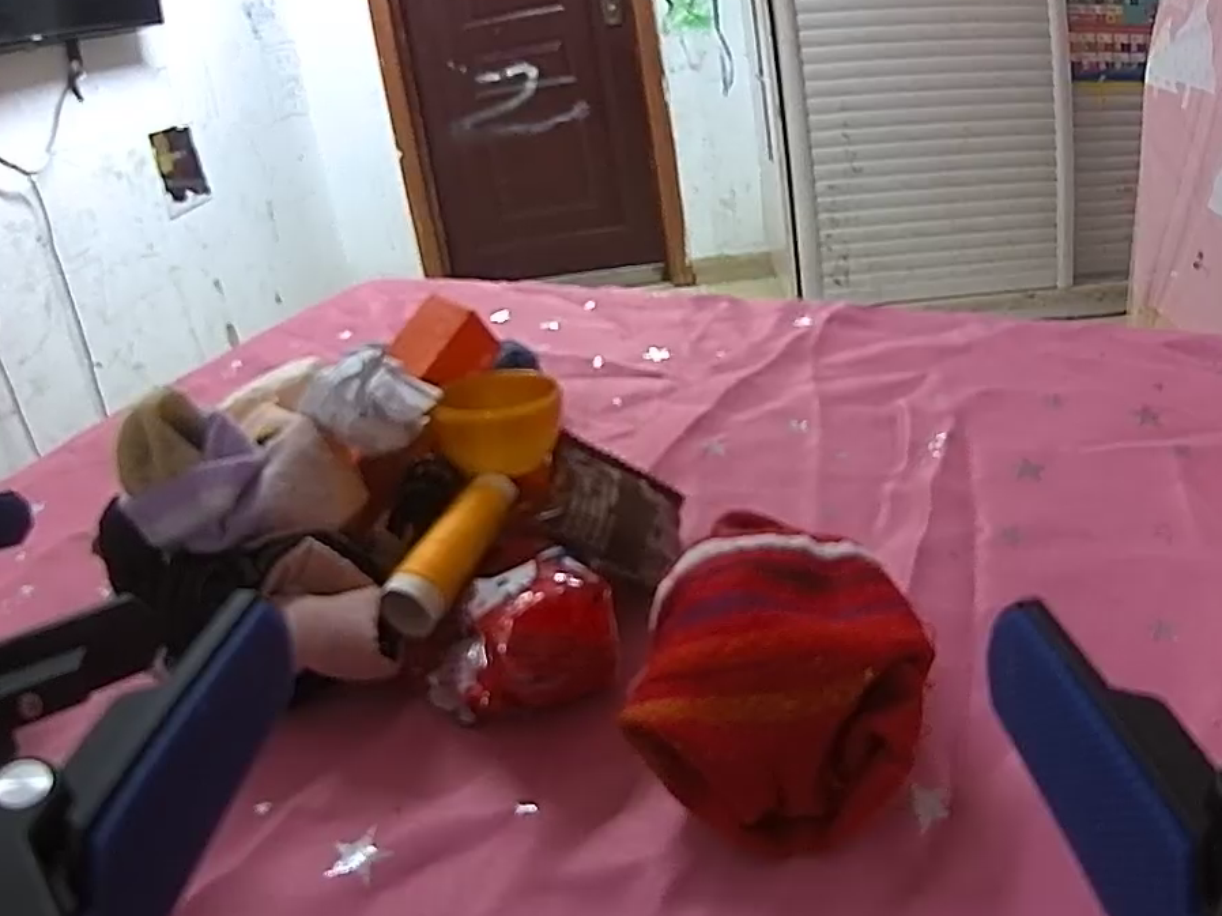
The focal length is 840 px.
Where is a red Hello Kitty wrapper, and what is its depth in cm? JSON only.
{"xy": [543, 647], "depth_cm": 18.0}
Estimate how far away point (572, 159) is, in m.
2.697
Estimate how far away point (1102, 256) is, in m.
2.076
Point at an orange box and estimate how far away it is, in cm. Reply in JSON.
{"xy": [455, 338], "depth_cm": 26.9}
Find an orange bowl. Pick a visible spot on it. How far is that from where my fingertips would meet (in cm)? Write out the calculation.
Where the fingertips would meet: at (646, 611), depth ≈ 12.9 cm
Orange bowl: at (502, 419), depth ≈ 23.9 cm
Forward = object depth - fingertip depth = 23.9 - 12.9 = 11.0 cm
Right of the fingertips ≈ -4.0 cm
Down from the fingertips ≈ -2.5 cm
Straight-line distance = √(forward² + right² + down²) = √(11.0² + (-4.0)² + (-2.5)²) = 12.0 cm
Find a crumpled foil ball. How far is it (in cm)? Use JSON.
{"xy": [380, 392], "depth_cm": 23.7}
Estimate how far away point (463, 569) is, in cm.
21.0
